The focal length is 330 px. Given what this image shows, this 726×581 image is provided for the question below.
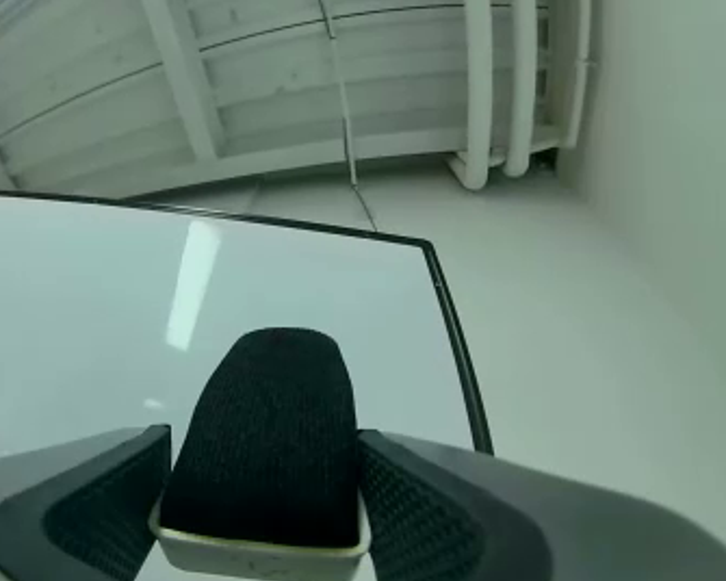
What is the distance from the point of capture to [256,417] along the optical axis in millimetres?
103

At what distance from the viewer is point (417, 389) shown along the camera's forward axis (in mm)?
338

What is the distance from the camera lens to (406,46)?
51.57 inches

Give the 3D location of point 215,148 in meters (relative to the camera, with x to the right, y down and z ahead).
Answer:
(-0.679, -0.686, 1.351)

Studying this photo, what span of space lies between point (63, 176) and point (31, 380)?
7.162 feet

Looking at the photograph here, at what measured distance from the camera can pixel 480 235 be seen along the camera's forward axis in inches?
46.99

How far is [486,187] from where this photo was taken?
1471 mm

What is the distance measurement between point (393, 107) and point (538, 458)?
1511 mm

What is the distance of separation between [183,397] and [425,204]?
49.97 inches

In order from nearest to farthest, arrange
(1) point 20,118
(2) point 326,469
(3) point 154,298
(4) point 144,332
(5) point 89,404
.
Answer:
1. (2) point 326,469
2. (5) point 89,404
3. (4) point 144,332
4. (3) point 154,298
5. (1) point 20,118

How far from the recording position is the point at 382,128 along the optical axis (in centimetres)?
156.3

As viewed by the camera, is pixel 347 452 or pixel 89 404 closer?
pixel 347 452

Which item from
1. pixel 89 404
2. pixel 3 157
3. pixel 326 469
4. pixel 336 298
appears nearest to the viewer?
pixel 326 469

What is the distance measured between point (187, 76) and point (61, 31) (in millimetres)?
889

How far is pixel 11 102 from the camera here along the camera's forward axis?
1025 millimetres

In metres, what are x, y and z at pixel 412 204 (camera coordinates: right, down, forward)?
(0.217, -0.353, 1.372)

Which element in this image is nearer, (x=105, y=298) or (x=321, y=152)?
(x=105, y=298)

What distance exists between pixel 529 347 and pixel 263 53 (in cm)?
155.3

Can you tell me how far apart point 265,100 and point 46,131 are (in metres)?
1.439

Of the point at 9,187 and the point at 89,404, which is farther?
the point at 9,187

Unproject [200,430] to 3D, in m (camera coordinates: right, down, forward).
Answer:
(-0.051, 0.048, 0.096)

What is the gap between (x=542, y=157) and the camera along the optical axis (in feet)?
5.463

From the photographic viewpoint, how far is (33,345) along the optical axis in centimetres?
22.9
